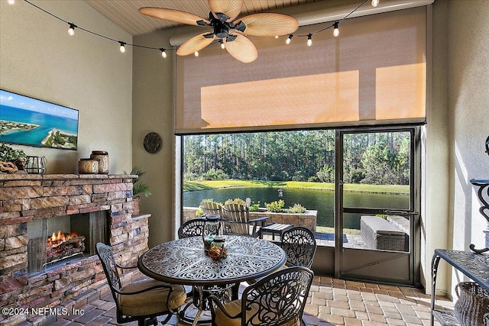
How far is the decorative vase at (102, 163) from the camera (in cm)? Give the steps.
Endpoints: (99, 150), (99, 173)
Physical size: about 29.6 cm
Size in the image = 173 - 150 = 23 px
Focal length: about 280 px
Depth = focal length * physical size / size in the image = 280 * 29.6 / 23 = 360.3 cm
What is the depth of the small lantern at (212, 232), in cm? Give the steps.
Endpoints: (212, 214), (207, 252)
Physical size: about 34.1 cm
Size in the image = sqrt((212 - 207)^2 + (252 - 214)^2) = 38 px
Depth = focal length * physical size / size in the image = 280 * 34.1 / 38 = 251.3 cm
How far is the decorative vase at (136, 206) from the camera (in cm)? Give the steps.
Endpoints: (136, 196), (136, 215)
Physical size: about 28.3 cm
Size in the image = 215 - 196 = 19 px
Depth = focal length * physical size / size in the image = 280 * 28.3 / 19 = 417.1 cm
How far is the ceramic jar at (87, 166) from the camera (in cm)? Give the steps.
Endpoints: (78, 166), (98, 166)
Physical size: about 24.7 cm
Size in the image = 98 - 78 = 20 px
Depth = focal length * physical size / size in the image = 280 * 24.7 / 20 = 345.8 cm
